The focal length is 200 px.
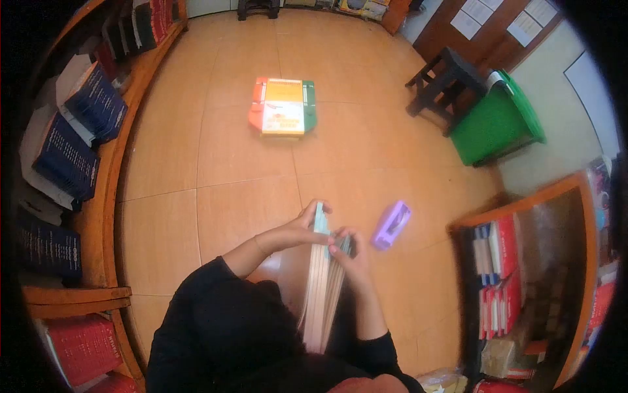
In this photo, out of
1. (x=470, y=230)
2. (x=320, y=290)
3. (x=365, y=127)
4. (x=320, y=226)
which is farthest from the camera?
(x=365, y=127)

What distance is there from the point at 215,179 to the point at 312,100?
55.4 centimetres

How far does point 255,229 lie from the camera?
2.230 feet

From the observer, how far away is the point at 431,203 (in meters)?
0.89

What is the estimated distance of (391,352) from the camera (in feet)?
1.13

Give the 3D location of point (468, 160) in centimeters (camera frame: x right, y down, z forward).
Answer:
(96.4, -27.5, 100.3)

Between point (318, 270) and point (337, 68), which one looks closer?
point (318, 270)

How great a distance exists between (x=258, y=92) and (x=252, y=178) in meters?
0.42

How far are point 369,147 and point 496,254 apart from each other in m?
0.78

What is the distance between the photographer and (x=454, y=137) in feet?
3.33

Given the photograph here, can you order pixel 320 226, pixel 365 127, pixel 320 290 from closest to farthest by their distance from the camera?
pixel 320 290, pixel 320 226, pixel 365 127

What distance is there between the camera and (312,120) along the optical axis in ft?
2.78

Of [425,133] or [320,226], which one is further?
[425,133]

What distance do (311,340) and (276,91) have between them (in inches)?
36.41

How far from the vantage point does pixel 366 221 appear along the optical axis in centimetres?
80.9

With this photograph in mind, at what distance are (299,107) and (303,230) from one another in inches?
25.60

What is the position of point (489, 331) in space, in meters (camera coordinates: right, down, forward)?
(0.823, 0.614, 0.537)

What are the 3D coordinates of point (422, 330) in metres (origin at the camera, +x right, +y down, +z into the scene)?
(0.472, 0.568, 0.680)

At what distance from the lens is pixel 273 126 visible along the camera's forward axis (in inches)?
30.28

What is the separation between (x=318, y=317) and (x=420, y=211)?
2.440 ft

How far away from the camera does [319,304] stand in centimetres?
33.9

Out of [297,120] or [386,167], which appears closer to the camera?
[297,120]

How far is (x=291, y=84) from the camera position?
0.84m
